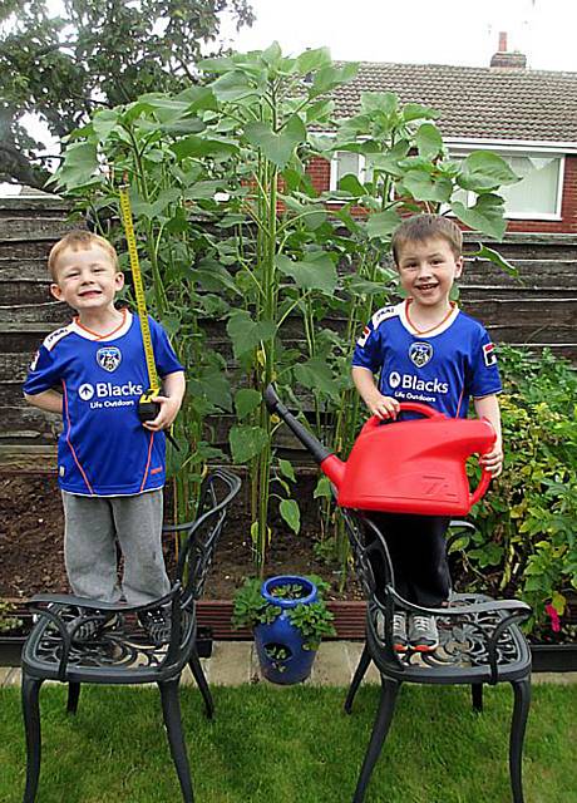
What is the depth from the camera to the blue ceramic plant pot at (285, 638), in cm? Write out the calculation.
Edges: (287, 575), (283, 685)
Physical span across the view ≈ 33.9 cm
Apparent span = sqrt((287 - 283)^2 + (685 - 575)^2) = 110 px
Focal length ≈ 690 px
Depth = focal length * physical span / apparent span = 690 * 33.9 / 110 = 212.6 cm
